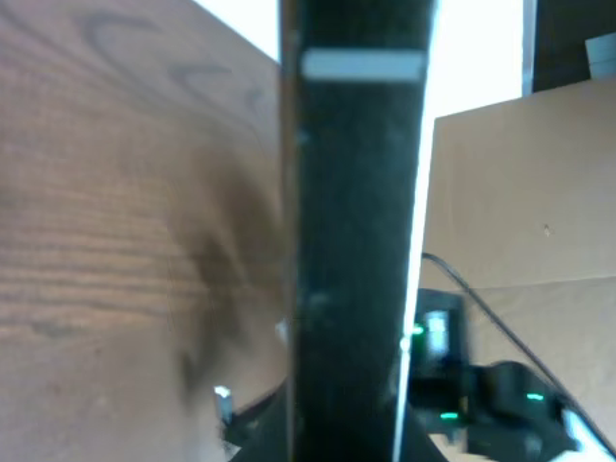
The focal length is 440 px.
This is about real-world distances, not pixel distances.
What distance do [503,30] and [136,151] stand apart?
550 mm

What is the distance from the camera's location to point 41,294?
12.29 inches

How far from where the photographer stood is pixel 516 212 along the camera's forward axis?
0.909 meters

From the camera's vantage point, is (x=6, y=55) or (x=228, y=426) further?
(x=228, y=426)

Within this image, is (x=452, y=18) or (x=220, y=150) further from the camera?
(x=452, y=18)

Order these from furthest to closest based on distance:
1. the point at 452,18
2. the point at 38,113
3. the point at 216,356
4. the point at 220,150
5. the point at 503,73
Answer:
the point at 503,73 > the point at 452,18 > the point at 220,150 > the point at 216,356 > the point at 38,113

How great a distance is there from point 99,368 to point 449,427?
0.917 feet

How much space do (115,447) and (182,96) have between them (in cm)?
33.3

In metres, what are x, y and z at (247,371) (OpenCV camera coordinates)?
(-0.068, 0.160, 0.509)

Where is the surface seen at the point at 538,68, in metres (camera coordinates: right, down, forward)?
(0.478, -0.339, 0.867)

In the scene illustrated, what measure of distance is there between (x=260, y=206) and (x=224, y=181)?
0.261 feet

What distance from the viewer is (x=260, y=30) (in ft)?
1.935

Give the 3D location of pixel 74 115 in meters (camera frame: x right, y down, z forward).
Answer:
(-0.180, -0.090, 0.353)

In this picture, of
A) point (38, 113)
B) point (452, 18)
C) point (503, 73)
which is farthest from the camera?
point (503, 73)

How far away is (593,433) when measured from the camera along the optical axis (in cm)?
32.7

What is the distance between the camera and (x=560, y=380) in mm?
855

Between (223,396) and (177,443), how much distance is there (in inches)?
2.13

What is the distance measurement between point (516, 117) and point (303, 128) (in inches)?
39.97

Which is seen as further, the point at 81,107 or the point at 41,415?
the point at 81,107

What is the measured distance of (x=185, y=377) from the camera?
0.422 metres

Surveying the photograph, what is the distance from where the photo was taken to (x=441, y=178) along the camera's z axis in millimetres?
994

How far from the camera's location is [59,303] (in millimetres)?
324

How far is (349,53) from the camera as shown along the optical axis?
4.2 centimetres
